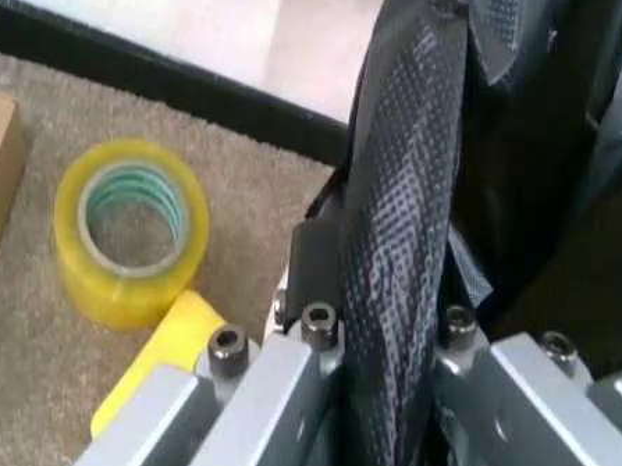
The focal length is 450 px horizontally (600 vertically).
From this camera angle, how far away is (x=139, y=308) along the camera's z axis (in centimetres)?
36.5

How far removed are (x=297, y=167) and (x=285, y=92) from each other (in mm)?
69

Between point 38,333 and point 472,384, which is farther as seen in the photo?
point 38,333

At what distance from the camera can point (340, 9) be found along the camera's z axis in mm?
413

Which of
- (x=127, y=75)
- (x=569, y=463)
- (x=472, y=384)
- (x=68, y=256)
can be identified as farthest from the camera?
(x=127, y=75)

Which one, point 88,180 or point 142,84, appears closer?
point 88,180

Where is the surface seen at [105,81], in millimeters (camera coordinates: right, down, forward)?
(-206, -114, 451)

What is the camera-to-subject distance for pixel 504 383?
0.075 meters

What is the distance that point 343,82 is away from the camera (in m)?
0.468

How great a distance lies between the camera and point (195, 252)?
0.390 meters

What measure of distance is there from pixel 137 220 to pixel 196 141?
3.82 inches

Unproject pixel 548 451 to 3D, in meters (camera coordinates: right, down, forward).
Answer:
(0.035, 0.024, 0.065)

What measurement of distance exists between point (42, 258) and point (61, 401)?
3.62 inches

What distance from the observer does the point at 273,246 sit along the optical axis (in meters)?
0.467

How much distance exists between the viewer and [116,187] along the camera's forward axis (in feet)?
1.302

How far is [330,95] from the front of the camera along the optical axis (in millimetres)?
479

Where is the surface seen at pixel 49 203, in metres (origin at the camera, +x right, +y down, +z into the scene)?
(-0.226, -0.019, 0.394)

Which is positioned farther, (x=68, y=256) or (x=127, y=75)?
(x=127, y=75)

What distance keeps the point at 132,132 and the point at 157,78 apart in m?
0.048

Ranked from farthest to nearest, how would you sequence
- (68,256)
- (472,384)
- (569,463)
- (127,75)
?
(127,75), (68,256), (472,384), (569,463)

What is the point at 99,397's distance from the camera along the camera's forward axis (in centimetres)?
35.4

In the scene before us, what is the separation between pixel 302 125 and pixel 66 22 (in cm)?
23.9
